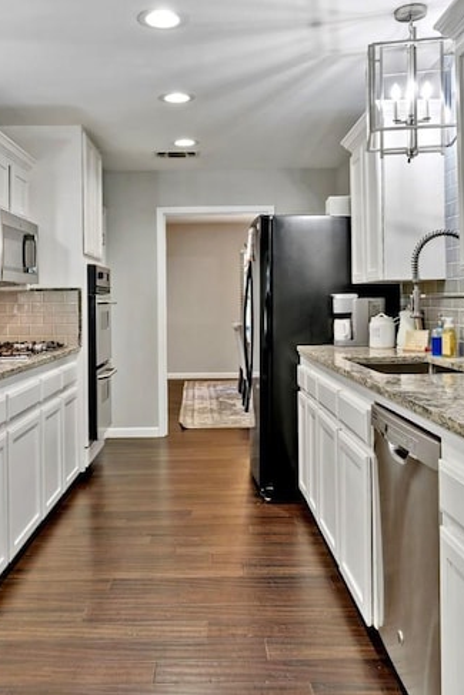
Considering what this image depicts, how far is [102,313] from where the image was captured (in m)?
5.27

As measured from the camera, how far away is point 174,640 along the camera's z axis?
257cm

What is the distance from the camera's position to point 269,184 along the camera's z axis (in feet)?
20.9

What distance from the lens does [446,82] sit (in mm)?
2500

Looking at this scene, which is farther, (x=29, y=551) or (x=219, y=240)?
(x=219, y=240)

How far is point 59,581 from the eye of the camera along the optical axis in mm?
3099

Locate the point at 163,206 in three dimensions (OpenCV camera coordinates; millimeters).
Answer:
(-627, -1302, 6315)

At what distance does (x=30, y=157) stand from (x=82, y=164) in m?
0.35

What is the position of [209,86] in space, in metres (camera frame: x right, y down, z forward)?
(-0.13, -1.47, 3.80)

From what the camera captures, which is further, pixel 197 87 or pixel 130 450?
pixel 130 450

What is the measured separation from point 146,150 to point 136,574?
3.42m

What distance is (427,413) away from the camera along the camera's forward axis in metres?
1.75

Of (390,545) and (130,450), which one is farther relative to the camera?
(130,450)

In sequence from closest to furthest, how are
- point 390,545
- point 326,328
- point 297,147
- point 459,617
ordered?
point 459,617 < point 390,545 < point 326,328 < point 297,147

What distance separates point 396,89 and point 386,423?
3.96 ft

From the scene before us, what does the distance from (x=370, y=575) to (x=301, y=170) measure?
4.55 m

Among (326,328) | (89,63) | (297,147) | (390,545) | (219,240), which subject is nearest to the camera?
(390,545)

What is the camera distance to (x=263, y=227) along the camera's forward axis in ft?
13.8

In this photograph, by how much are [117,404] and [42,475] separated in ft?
8.46

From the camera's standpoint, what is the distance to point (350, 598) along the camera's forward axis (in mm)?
2910

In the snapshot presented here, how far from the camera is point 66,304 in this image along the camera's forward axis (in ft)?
15.9

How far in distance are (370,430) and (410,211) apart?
1555 mm

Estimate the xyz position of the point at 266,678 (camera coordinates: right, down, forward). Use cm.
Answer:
(10, 100, 232)
